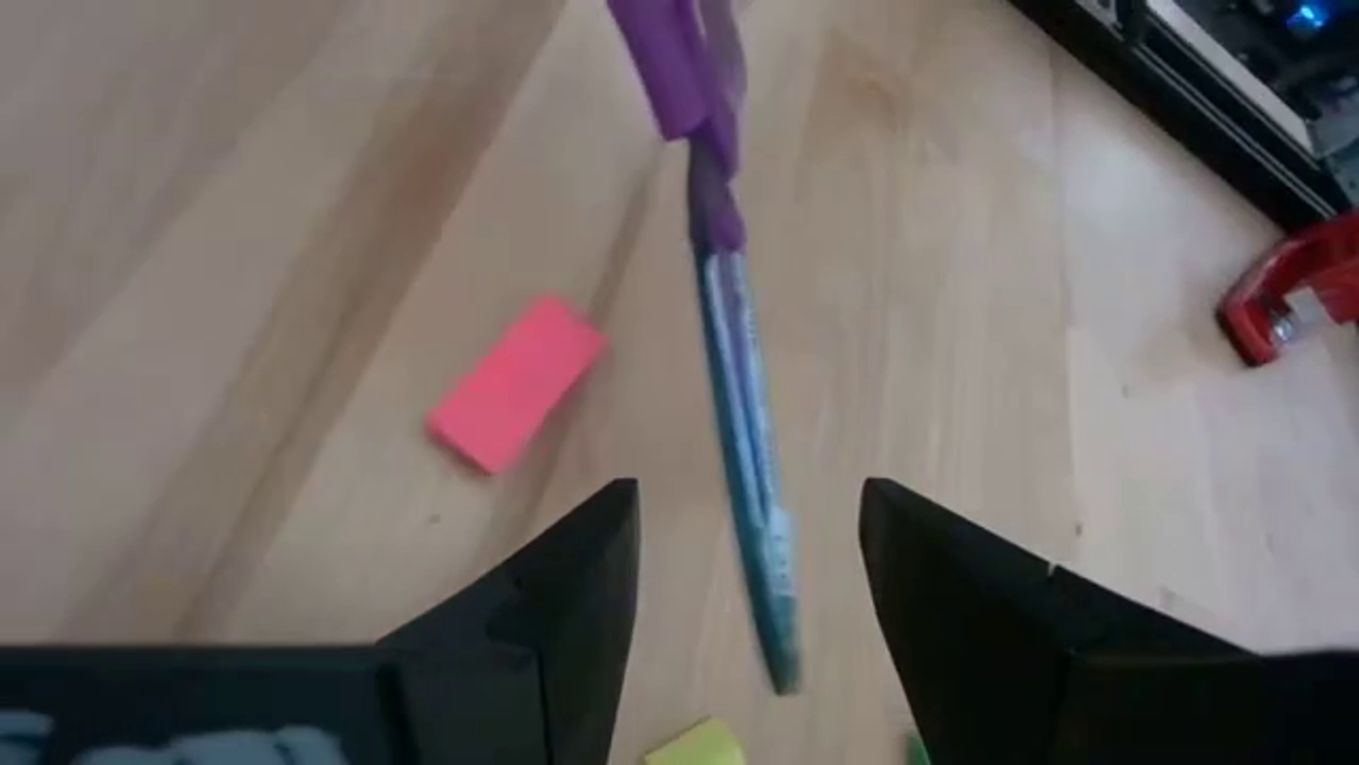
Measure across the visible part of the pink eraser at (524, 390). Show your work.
True size ≈ 2.0 cm
Edges: (485, 355), (550, 413)
Size in the image = √((550 − 485)² + (413 − 355)²) = 87 px
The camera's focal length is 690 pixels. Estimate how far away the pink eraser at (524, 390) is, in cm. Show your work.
Depth = focal length × true size ÷ size in the image = 690 × 2.0 ÷ 87 = 15.9 cm
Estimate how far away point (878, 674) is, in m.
0.184
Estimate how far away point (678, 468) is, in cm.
17.7
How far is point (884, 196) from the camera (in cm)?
26.0
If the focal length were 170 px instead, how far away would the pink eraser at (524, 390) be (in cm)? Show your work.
Depth = focal length × true size ÷ size in the image = 170 × 2.0 ÷ 87 = 3.9 cm
